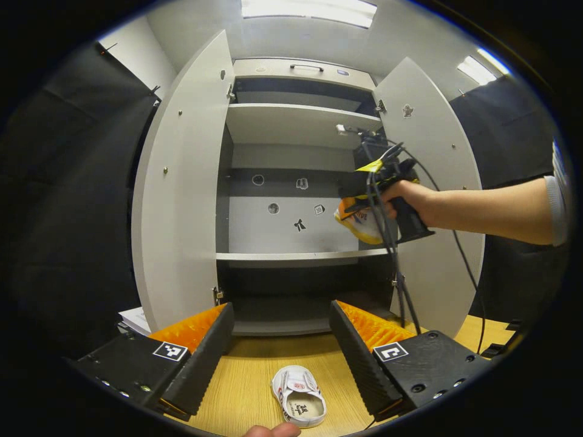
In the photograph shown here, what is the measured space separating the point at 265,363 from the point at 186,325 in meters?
0.368

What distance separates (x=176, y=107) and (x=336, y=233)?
0.603 m

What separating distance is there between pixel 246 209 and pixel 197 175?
1.078 ft

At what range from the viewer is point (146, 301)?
5.04 inches

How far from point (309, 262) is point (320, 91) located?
64.2 centimetres

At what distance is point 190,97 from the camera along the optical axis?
193 mm

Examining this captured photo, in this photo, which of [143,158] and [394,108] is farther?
[394,108]

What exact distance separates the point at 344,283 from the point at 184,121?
637 millimetres

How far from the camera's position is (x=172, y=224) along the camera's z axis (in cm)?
19.7

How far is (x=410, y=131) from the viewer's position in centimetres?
35.3

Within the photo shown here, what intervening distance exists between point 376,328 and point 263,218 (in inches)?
21.38

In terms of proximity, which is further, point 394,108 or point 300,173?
point 300,173

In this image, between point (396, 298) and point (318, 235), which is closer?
point (396, 298)

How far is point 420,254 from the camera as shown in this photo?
0.333 metres

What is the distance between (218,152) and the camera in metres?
0.395

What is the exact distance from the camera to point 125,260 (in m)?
0.625

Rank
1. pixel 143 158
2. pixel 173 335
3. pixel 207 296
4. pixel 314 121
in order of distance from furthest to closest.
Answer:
1. pixel 314 121
2. pixel 207 296
3. pixel 143 158
4. pixel 173 335

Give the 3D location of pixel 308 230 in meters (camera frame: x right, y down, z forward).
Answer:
(0.055, 0.044, 0.635)

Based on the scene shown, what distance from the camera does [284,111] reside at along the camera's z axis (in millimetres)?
447

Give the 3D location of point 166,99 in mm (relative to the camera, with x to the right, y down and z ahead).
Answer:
(-142, -156, 146)

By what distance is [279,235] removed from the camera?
0.621 meters

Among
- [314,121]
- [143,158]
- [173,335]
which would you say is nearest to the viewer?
[173,335]

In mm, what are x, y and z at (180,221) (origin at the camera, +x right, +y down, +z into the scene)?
(-142, 4, 220)
